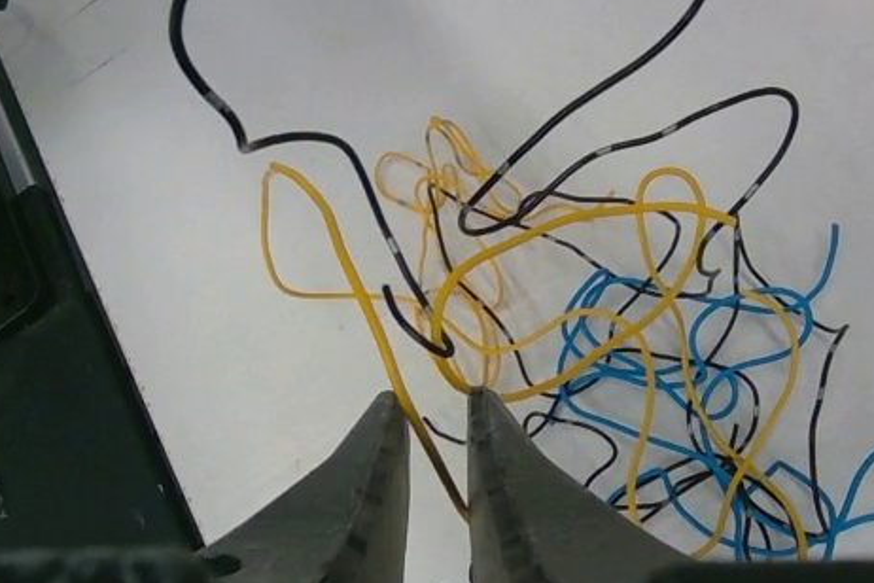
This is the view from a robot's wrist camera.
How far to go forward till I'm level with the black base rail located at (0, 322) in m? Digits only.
0.134

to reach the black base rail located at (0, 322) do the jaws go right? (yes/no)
No

